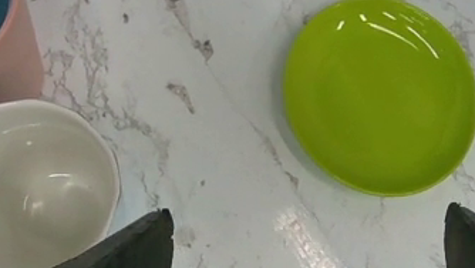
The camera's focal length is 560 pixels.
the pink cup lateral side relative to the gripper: Left.
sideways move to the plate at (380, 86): Right 5 cm.
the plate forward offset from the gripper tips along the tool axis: 23 cm.
